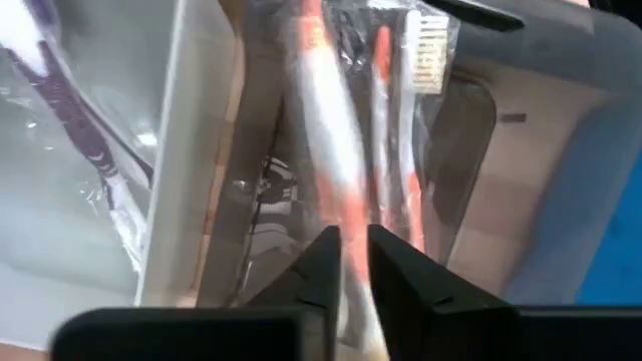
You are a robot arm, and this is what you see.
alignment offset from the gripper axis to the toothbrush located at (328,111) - 1.0 cm to the left, then 3.7 cm up
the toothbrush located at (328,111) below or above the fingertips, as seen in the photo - above
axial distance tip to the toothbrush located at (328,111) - 2.6 cm
